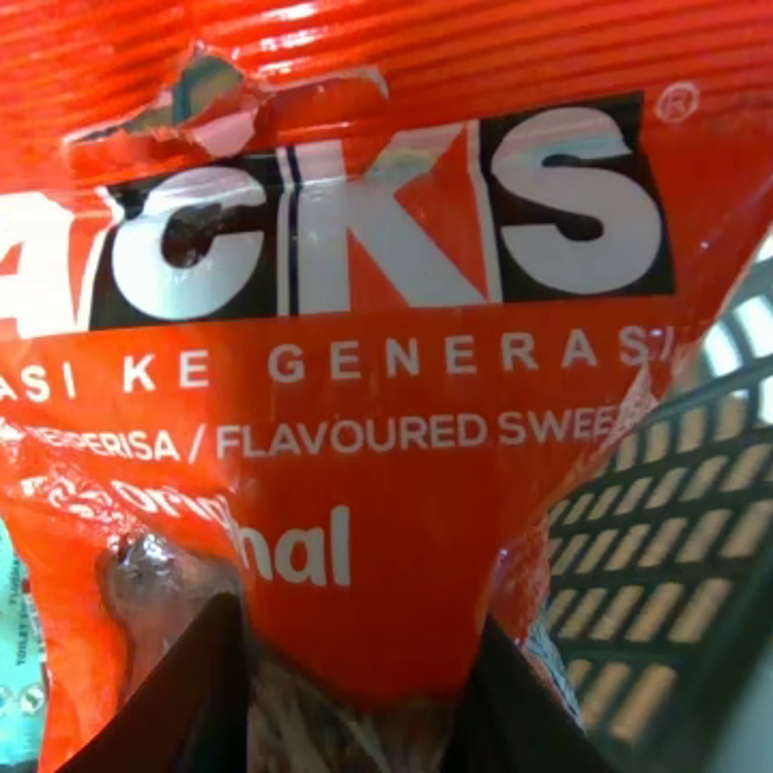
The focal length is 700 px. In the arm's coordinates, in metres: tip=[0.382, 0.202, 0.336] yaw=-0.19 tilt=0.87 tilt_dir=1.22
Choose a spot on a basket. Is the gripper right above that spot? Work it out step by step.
Basket: at (739, 533)
Going straight down, the gripper lands at: (321, 633)
Offset right in the picture ≈ 0.166 m
Offset up in the picture ≈ 0.041 m
Picture right, in the arm's axes = (cos(yaw), sin(yaw)) = (cos(-0.19), sin(-0.19)) = (0.982, -0.189)
Picture up, in the arm's axes = (-sin(yaw), cos(yaw)) = (0.189, 0.982)
Move = offset right · picture right + offset up · picture up = 0.166 · (0.982, -0.189) + 0.041 · (0.189, 0.982) = (0.171, 0.009) m
Target = tip + move = (0.382, 0.202) + (0.171, 0.009) = (0.553, 0.211) m
Distance to move = √(0.171² + 0.009²) = 0.171 m
Lined up (within 0.02 m)? 0.171 ≥ 0.02, so no
